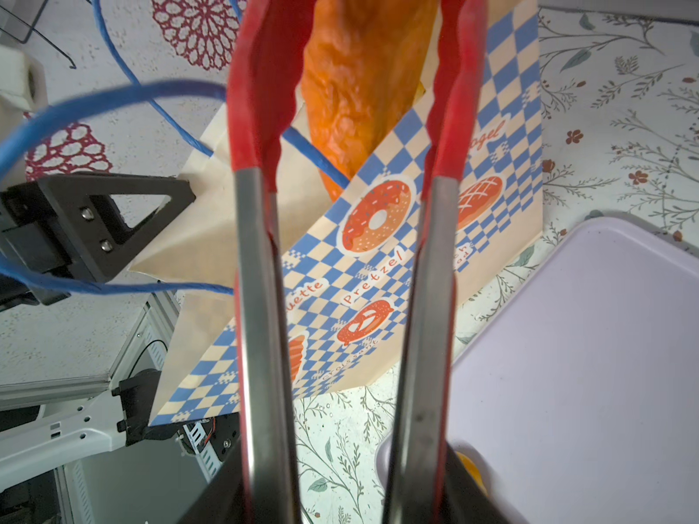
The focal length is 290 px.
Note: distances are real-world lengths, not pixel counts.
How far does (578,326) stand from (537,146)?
0.204 meters

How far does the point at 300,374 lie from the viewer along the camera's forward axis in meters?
0.248

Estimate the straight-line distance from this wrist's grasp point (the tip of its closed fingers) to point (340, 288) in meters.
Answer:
0.102

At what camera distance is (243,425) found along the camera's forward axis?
6.1 cm

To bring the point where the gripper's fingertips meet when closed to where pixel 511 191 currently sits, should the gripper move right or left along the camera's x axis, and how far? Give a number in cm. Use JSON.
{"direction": "right", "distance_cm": 12.3}

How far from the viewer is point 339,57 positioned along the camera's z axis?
11.9 cm

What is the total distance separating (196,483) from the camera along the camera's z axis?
0.513 metres

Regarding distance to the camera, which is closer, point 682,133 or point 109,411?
point 682,133

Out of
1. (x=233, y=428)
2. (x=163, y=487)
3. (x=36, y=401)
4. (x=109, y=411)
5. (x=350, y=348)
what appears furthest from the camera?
(x=36, y=401)

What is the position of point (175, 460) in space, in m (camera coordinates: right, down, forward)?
(-0.325, 0.348, 0.550)

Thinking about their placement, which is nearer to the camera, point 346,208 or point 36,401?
point 346,208

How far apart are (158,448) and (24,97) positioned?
0.623m

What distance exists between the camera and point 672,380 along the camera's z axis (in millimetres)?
268

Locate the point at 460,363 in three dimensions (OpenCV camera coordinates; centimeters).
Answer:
(12.9, 11.1, 34.8)

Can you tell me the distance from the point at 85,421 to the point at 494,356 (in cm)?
51.0

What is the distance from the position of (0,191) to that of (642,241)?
19.62 inches

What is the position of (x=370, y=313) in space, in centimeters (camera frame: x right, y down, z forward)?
(1.7, 3.8, 23.7)

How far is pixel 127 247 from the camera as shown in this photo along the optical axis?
19.4cm

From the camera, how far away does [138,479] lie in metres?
0.591

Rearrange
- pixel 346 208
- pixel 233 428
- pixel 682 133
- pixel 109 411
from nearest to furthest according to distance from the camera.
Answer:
1. pixel 346 208
2. pixel 682 133
3. pixel 109 411
4. pixel 233 428

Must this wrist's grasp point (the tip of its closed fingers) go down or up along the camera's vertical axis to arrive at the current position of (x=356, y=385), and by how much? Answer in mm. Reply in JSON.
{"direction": "down", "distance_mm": 95}

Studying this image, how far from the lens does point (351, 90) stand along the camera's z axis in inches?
4.94

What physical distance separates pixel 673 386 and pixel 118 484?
91.4cm

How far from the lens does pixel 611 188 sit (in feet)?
1.033

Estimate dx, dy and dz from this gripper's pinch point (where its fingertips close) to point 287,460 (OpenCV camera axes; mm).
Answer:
(-10, -10, -34)

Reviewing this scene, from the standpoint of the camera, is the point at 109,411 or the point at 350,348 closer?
the point at 350,348

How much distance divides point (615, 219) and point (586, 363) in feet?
0.454
